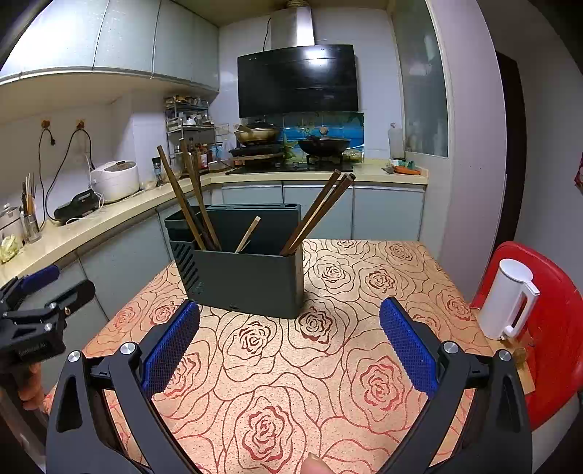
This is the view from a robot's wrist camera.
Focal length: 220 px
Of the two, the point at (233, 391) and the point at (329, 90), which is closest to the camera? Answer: point at (233, 391)
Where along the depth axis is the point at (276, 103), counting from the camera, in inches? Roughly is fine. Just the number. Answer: 54
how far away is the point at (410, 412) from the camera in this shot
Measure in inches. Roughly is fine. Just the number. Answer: 7
